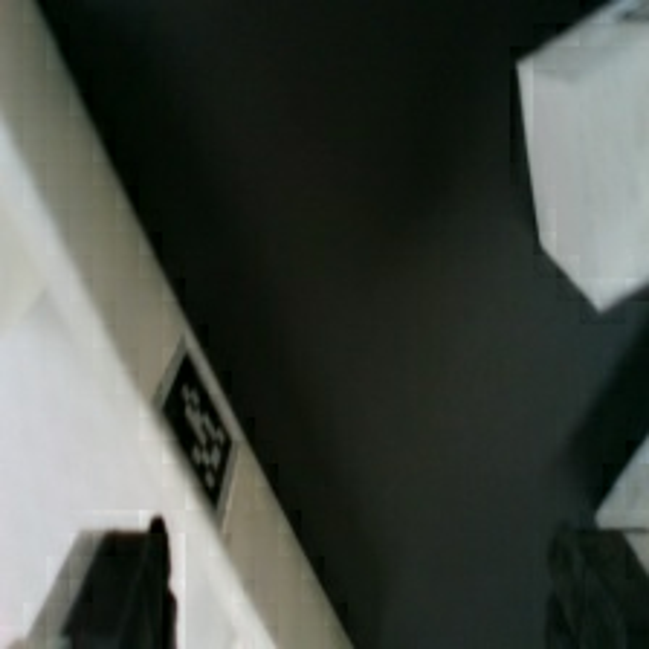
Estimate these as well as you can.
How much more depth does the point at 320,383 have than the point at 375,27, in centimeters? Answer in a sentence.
Relative to the point at 375,27, the point at 320,383 is further back by 2.0 cm.
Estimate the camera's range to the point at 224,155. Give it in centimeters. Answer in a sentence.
From the viewpoint of this photo, the point at 224,155 is 12.4 cm away.
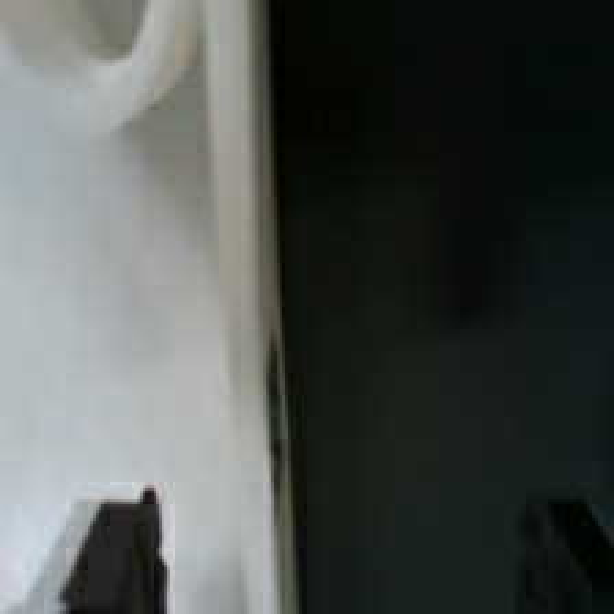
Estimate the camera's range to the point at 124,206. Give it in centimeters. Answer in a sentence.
From the viewpoint of this photo, the point at 124,206 is 10.4 cm away.
